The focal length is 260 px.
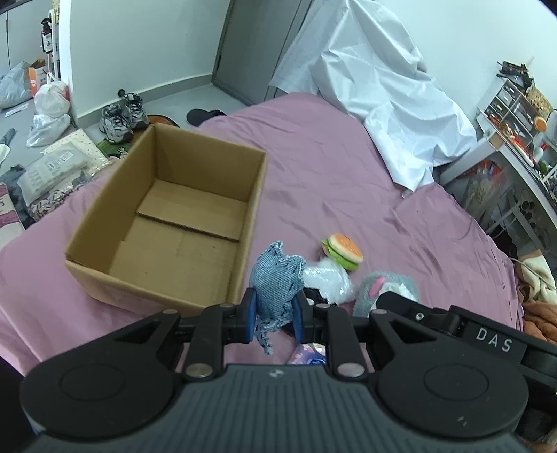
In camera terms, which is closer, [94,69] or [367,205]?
[367,205]

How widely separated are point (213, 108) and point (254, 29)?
0.517 metres

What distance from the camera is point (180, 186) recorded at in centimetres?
34.3

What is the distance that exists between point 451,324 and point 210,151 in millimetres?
294

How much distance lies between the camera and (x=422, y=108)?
2.034 ft

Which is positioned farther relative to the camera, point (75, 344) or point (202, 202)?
point (202, 202)

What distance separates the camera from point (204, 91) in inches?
54.03

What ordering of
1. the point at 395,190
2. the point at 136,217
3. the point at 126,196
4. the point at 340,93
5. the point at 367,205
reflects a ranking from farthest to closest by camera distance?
the point at 340,93, the point at 395,190, the point at 367,205, the point at 136,217, the point at 126,196

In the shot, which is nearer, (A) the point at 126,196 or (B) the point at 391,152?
(A) the point at 126,196

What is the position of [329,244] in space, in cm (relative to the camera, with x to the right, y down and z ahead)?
(6.9, 1.5, 32.3)

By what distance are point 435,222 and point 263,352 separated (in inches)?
17.44

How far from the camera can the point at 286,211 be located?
1.223 feet

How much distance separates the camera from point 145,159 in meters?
0.282

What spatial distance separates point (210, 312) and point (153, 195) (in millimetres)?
277

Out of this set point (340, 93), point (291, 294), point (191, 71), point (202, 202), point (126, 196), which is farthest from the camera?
point (191, 71)

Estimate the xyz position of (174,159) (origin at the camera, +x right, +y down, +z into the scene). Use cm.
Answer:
(-13.0, -9.5, 31.1)

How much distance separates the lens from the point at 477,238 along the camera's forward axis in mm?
495

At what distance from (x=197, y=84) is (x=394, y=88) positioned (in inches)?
47.61

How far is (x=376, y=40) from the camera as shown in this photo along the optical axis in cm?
60.9

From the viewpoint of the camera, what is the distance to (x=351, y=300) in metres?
0.310

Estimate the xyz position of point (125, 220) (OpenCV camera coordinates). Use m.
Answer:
(-0.177, -0.015, 0.273)

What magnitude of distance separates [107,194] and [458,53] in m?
1.163

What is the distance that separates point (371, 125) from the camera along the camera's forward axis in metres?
0.594
